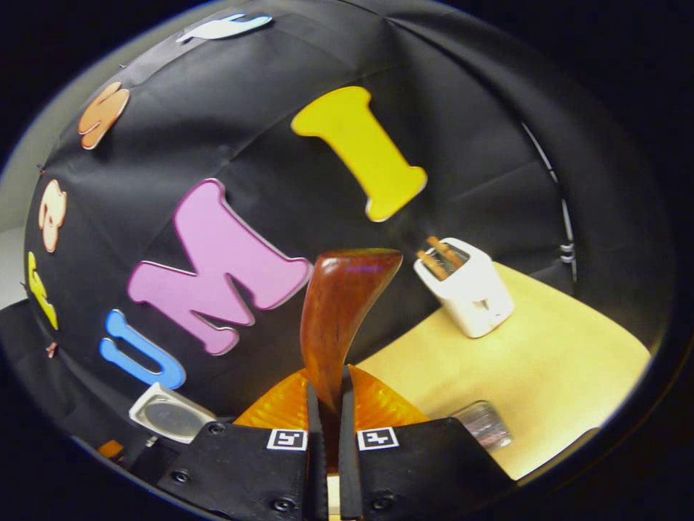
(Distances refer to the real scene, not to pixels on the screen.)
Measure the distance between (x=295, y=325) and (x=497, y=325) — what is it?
1.471ft

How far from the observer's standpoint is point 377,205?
1.431ft

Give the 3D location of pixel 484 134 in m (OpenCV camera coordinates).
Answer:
(0.305, -0.306, 0.360)

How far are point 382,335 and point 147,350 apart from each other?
2.143 feet

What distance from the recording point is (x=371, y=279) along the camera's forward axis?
0.089 meters

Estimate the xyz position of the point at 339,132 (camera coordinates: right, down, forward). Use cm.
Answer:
(-0.7, -25.6, 35.1)

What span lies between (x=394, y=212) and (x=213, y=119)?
41.3 cm

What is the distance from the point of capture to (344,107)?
32.8cm

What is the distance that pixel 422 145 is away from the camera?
395 mm

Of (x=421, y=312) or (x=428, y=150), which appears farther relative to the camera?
(x=421, y=312)

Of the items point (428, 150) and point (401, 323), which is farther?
point (401, 323)

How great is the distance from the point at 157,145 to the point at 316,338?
497mm

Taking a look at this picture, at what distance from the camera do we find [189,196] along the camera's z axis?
13.14 inches

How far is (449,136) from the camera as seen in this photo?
0.379 meters

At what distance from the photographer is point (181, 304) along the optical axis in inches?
15.26

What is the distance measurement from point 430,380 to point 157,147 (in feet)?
2.560

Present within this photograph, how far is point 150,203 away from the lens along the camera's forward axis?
31.4 cm

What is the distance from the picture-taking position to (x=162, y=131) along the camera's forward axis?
0.887 ft

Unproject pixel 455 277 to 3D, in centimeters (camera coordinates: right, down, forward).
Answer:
(20.0, 3.4, 39.0)

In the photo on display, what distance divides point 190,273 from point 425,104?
604mm

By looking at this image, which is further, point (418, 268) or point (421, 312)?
point (421, 312)
